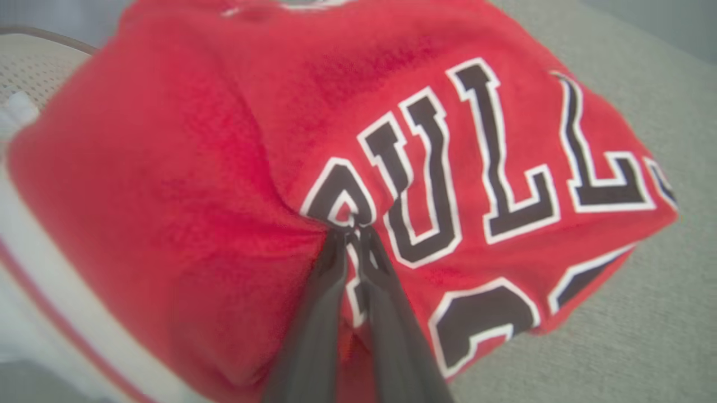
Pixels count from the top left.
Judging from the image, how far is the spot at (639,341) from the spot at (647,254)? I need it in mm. 52 mm
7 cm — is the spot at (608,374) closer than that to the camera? no
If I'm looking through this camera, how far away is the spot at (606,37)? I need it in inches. 9.0 in
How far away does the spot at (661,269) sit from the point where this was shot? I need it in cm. 15.7 cm
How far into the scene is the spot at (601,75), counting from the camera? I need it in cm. 20.4 cm
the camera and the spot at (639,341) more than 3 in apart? yes
